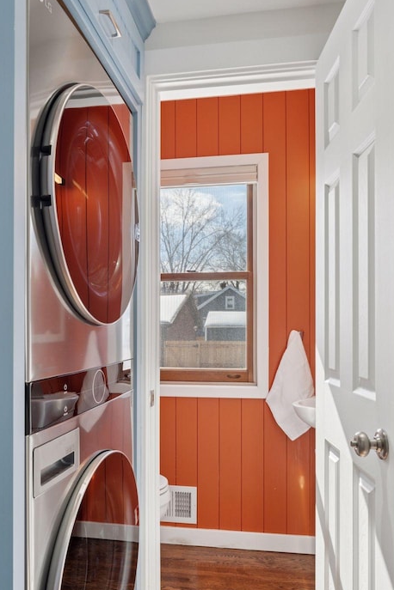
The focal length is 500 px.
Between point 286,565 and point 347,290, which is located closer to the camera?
point 347,290

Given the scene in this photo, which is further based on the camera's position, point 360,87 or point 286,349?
point 286,349

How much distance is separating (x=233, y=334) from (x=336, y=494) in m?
1.56

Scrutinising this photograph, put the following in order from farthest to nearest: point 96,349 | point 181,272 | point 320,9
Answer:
point 181,272 → point 320,9 → point 96,349

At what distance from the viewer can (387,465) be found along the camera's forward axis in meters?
1.01

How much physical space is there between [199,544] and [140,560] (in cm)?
115

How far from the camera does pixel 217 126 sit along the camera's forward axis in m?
2.95

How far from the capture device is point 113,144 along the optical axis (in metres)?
1.43

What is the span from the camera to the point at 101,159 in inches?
51.4

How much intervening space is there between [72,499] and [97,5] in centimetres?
123

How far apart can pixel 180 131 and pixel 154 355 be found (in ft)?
5.36

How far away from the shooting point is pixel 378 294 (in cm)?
109

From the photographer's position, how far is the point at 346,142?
55.3 inches

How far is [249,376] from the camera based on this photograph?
2.88 meters

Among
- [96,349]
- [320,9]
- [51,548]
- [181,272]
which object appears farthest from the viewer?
[181,272]

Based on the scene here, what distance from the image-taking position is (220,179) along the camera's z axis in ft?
9.58

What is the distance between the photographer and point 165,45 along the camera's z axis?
190cm

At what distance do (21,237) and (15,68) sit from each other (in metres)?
0.29

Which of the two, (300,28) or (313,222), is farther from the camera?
(313,222)

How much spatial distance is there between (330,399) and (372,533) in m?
0.47

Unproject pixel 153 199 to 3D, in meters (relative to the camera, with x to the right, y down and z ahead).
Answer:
(-0.16, -0.36, 1.92)

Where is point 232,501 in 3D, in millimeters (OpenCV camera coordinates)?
(200, 1157, 2747)

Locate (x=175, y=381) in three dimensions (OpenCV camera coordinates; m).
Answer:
(-0.13, 0.51, 2.93)
